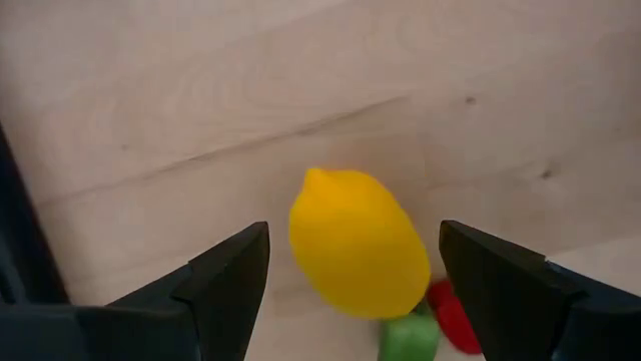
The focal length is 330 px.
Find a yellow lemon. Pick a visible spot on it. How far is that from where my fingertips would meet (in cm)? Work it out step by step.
Where the fingertips would meet: pixel (353, 240), depth ≈ 11.0 cm
Yellow lemon: pixel (355, 241), depth ≈ 11.8 cm
Forward = object depth - fingertip depth = 11.8 - 11.0 = 0.8 cm
Right of the fingertips ≈ 0.1 cm
Down from the fingertips ≈ 0.2 cm
Total distance = sqrt(forward^2 + right^2 + down^2) = sqrt(0.8^2 + 0.1^2 + 0.2^2) = 0.8 cm
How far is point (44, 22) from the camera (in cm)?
15.8
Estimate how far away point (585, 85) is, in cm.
14.8
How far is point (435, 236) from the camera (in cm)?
16.1
